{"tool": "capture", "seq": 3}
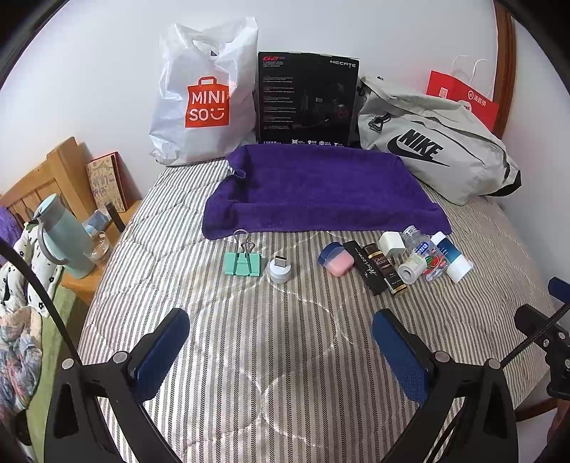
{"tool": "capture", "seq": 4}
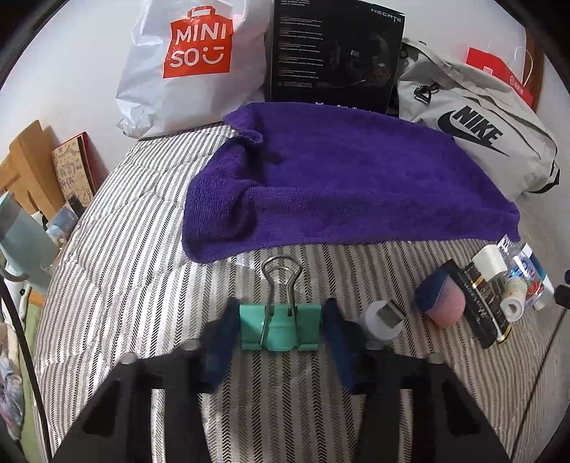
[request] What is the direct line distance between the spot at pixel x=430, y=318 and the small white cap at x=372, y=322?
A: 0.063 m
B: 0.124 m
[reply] A
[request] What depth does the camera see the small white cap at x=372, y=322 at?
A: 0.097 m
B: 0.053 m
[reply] A
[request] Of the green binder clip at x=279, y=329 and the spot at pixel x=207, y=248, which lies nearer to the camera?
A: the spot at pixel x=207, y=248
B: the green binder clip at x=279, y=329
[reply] B
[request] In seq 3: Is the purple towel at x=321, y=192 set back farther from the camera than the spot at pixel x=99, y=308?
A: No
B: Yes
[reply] B
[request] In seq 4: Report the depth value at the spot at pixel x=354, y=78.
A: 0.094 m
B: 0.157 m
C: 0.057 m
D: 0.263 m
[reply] D
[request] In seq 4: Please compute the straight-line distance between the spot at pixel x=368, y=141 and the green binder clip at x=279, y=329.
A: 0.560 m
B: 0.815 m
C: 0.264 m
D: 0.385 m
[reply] C
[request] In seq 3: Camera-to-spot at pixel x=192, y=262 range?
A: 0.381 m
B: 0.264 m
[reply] B
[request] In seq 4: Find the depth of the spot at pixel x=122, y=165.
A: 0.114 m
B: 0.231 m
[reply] B
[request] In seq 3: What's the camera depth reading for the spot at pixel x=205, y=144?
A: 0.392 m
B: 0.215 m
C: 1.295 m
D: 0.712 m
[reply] A
